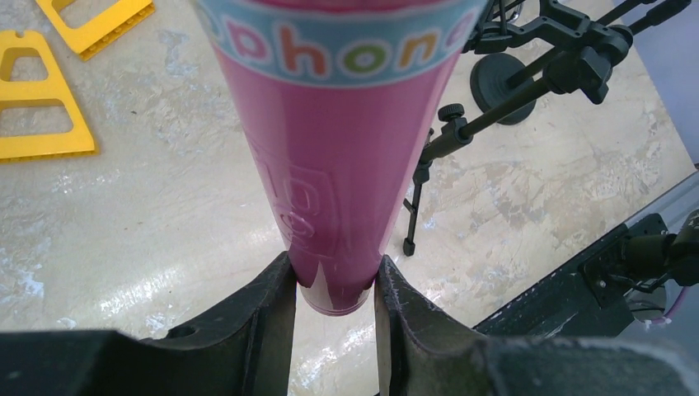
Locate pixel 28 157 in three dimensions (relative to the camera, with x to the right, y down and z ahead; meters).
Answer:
(-0.303, -0.040, 0.325)

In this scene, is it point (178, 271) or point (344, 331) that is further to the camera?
point (344, 331)

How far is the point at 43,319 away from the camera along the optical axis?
31.1 cm

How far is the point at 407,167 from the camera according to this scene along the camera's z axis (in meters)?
0.070

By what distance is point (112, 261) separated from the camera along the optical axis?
1.099 ft

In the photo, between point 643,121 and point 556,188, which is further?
point 643,121

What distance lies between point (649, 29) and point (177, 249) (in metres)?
0.846

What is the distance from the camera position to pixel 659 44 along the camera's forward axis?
63.3 centimetres

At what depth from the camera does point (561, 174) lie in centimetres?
53.6

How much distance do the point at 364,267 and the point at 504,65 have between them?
51.5 cm

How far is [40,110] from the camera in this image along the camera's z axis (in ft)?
1.109

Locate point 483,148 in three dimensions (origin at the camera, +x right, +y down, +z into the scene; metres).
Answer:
(0.181, -0.075, 0.498)

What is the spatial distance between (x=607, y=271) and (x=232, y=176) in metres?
0.534

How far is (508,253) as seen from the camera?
0.480 meters

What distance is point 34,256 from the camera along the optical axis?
317 mm

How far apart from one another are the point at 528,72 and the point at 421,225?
0.255m

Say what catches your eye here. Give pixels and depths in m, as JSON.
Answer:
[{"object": "pink shaft", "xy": [341, 165], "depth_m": 0.060}]

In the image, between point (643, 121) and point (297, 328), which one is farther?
point (643, 121)
